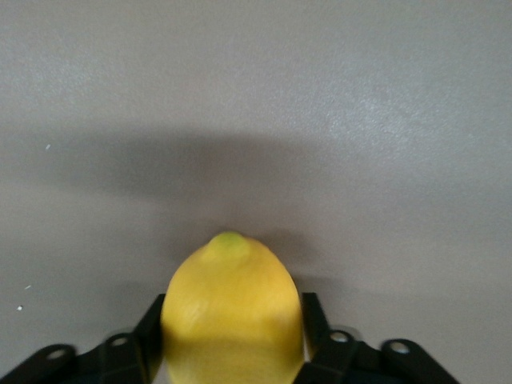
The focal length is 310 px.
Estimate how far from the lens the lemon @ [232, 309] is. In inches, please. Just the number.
4.6
